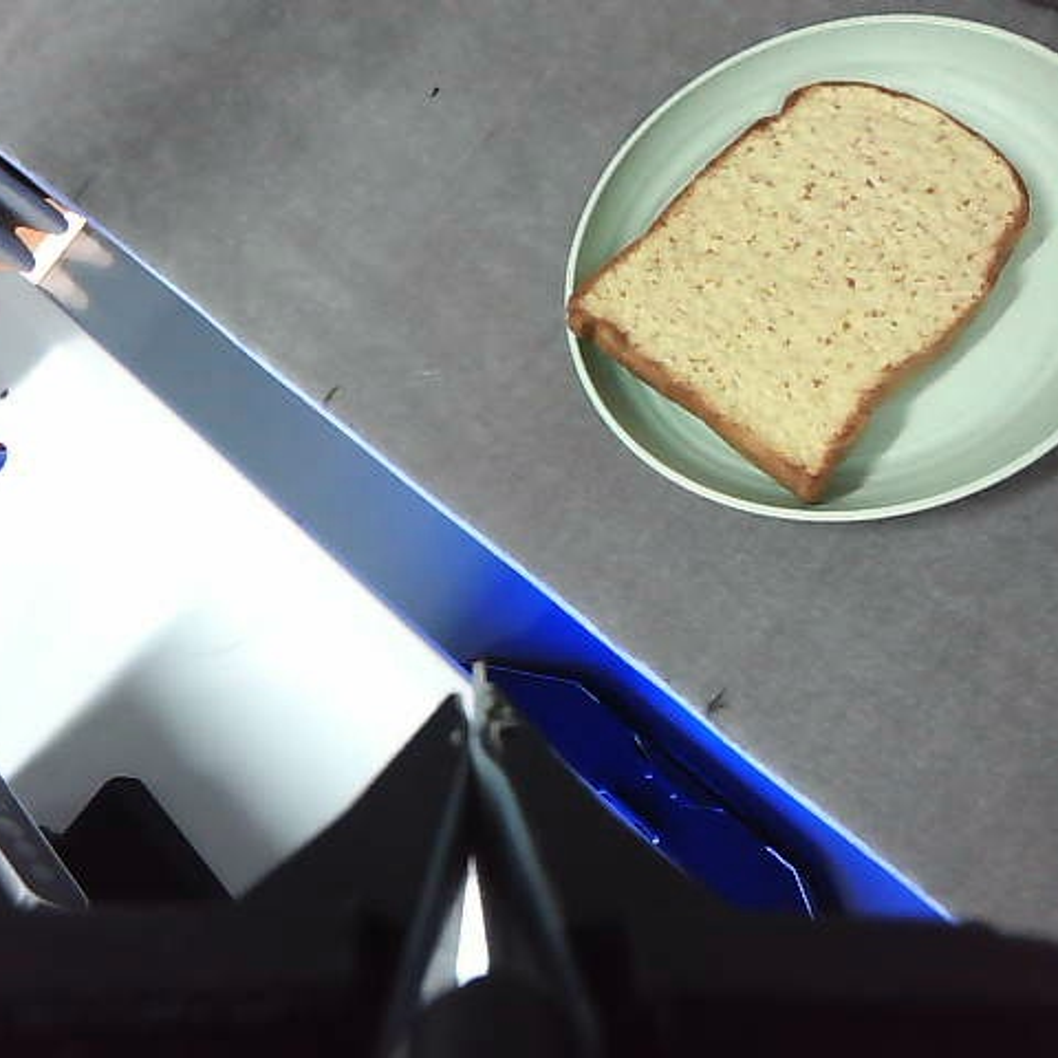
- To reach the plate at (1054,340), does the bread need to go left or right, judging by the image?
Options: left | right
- right
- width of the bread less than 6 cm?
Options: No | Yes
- No
